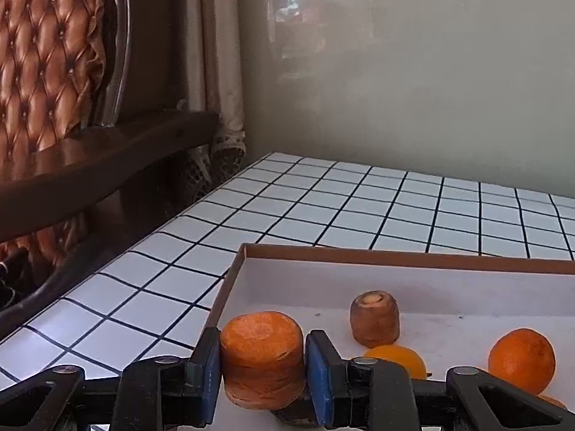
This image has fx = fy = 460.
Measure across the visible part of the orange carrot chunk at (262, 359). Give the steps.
Physical size ≈ 3.2 cm
Edges: (260, 312), (266, 409)
Size in the image = √((266 − 260)² + (409 − 312)²) = 97 px
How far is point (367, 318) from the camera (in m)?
0.258
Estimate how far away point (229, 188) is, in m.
0.515
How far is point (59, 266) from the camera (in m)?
0.498
